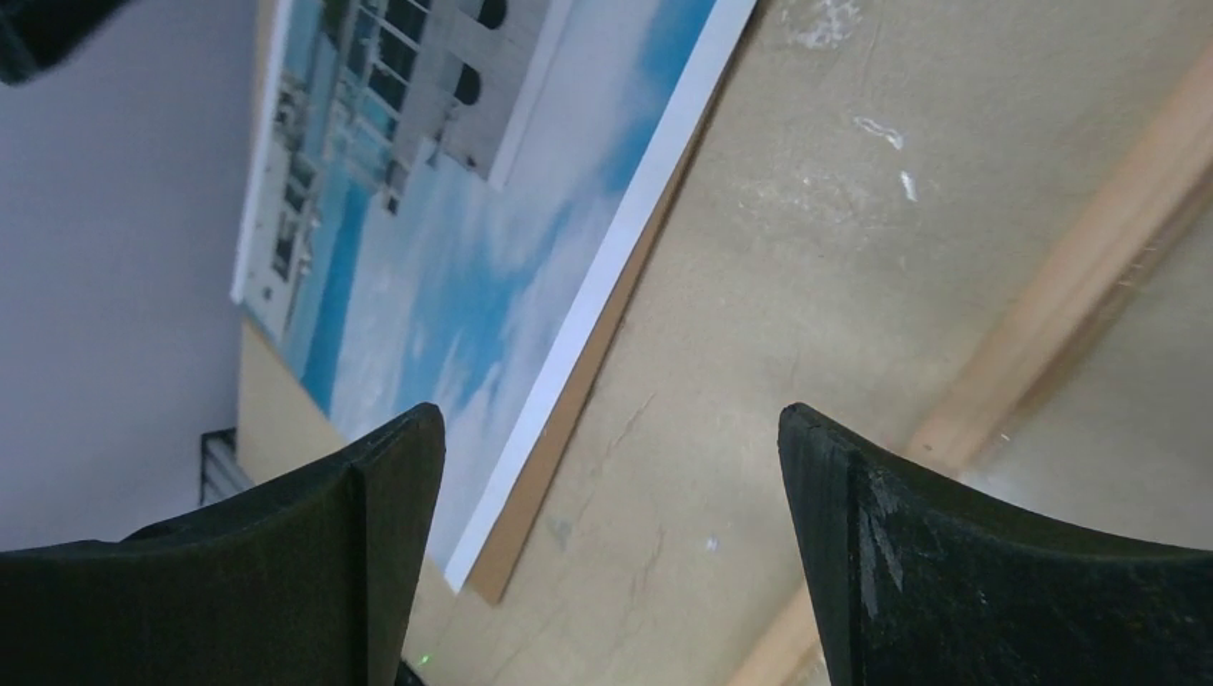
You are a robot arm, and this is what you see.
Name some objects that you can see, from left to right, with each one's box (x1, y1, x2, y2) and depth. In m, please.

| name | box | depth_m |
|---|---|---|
| wooden stick | [468, 13, 761, 606] | 0.336 |
| wooden stick | [728, 46, 1213, 686] | 0.152 |

